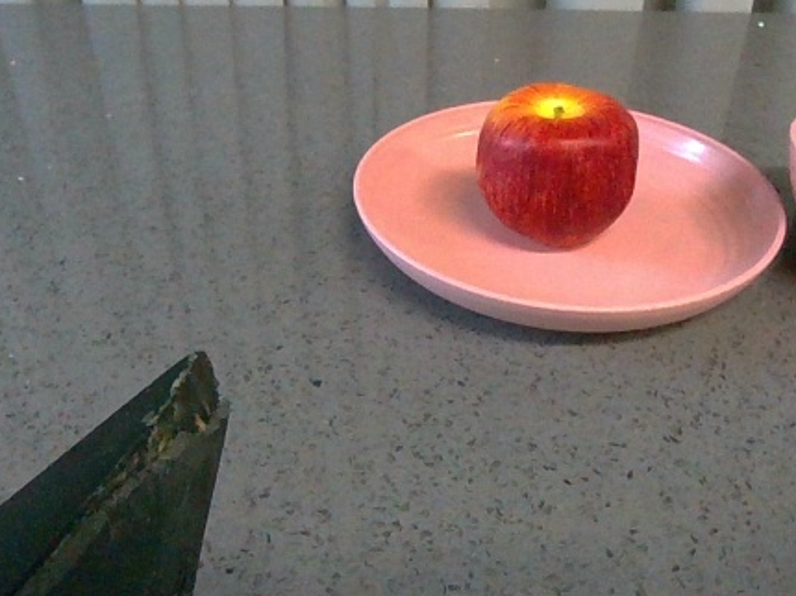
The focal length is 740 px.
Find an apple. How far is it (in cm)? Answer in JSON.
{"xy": [556, 145], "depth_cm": 29.9}
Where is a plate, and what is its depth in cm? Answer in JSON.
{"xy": [700, 228], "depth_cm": 35.0}
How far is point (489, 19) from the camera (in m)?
0.689
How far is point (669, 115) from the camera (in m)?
0.493
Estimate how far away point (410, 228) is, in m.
0.341
